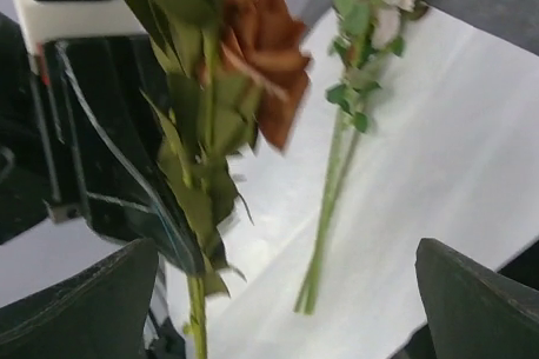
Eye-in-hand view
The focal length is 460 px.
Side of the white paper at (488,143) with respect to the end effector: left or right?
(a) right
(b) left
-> (a) right
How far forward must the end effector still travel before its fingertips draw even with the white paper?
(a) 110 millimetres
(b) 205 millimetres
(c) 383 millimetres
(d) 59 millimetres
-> (b) 205 millimetres
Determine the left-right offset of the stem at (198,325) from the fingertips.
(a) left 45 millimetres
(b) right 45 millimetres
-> (a) left 45 millimetres
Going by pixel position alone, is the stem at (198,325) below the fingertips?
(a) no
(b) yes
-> (b) yes
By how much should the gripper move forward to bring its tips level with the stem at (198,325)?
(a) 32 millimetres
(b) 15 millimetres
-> (b) 15 millimetres
